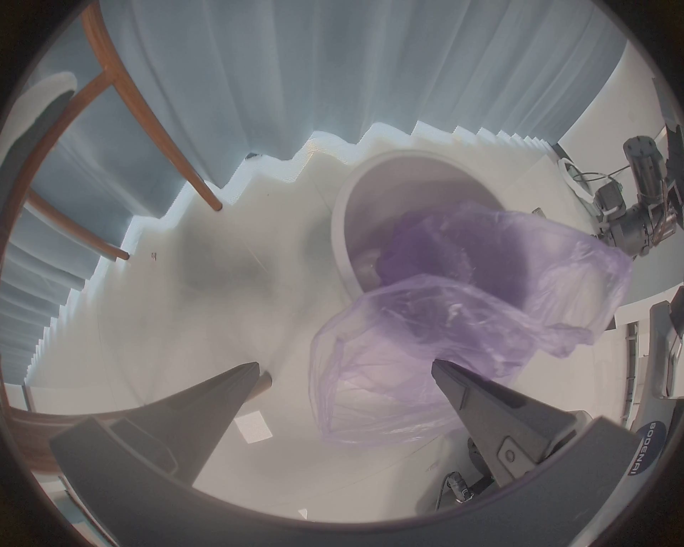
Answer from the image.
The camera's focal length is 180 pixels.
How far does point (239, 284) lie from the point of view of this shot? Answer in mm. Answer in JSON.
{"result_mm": 387}
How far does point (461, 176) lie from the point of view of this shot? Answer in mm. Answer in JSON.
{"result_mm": 201}
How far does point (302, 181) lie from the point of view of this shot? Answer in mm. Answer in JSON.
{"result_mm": 490}
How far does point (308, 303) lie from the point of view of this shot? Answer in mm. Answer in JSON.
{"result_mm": 382}
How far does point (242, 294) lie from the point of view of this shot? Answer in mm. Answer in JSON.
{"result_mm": 380}
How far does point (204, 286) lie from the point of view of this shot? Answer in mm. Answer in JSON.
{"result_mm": 379}
